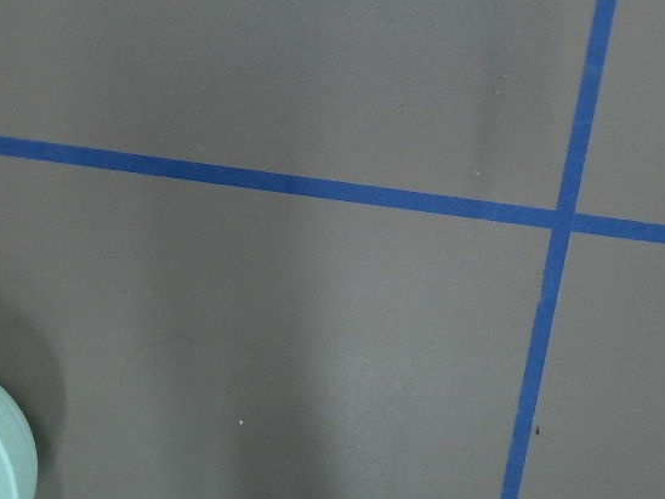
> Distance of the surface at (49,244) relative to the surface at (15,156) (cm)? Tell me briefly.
Going straight from the surface at (15,156) to the surface at (49,244) covers 5 centimetres.
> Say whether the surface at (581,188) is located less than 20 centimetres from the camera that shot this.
No
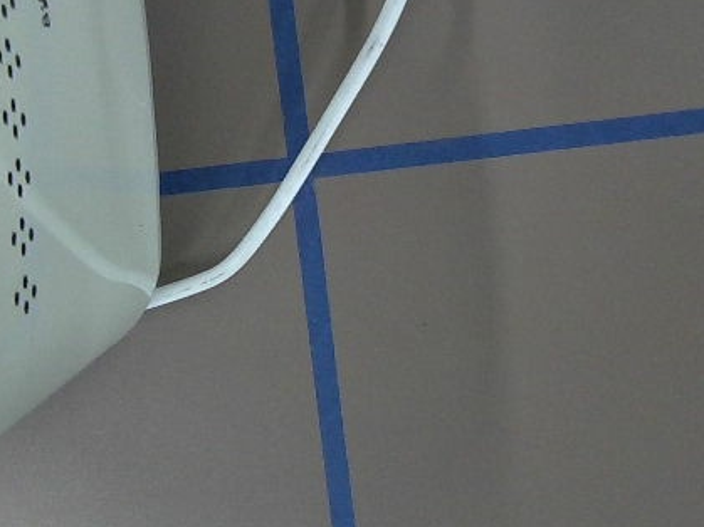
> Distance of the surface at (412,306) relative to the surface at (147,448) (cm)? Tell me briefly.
Going straight from the surface at (147,448) to the surface at (412,306) covers 13 centimetres.
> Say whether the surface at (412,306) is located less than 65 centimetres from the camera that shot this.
Yes
